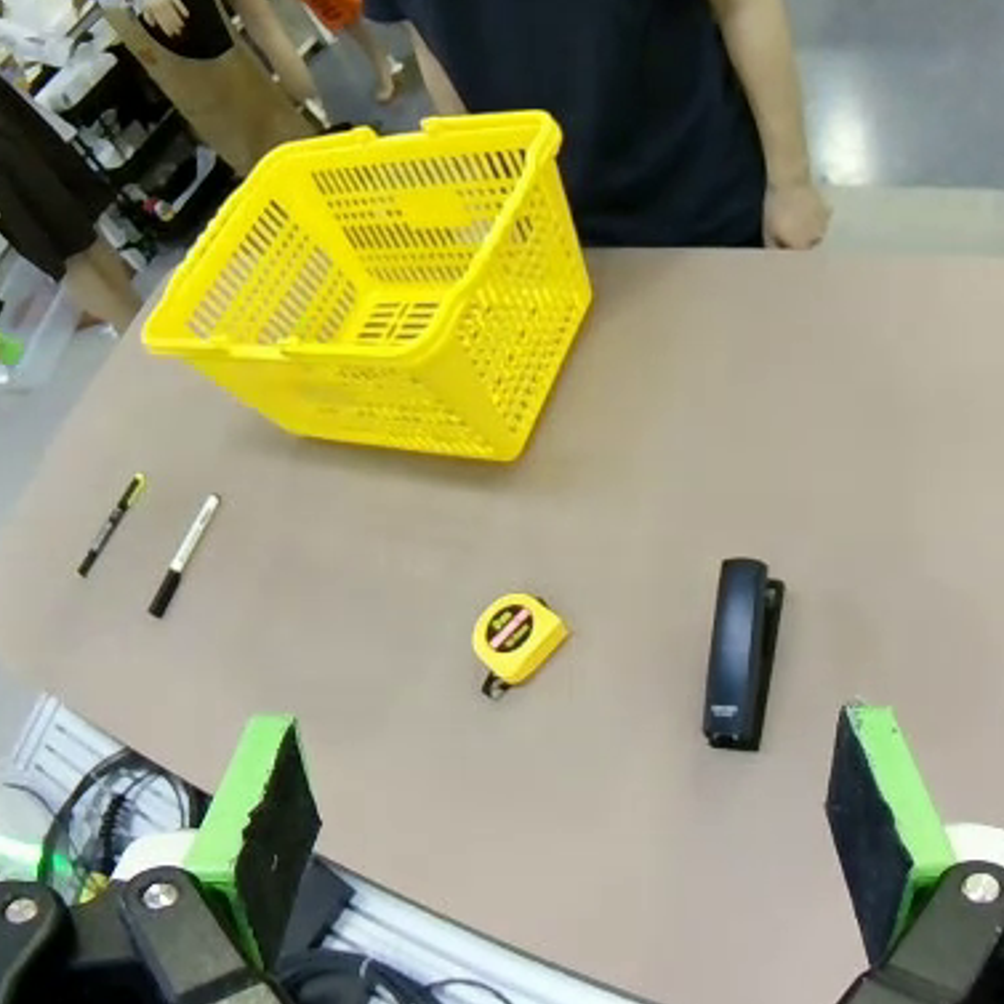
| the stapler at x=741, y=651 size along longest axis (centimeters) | 12 |
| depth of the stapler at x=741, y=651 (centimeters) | 57 |
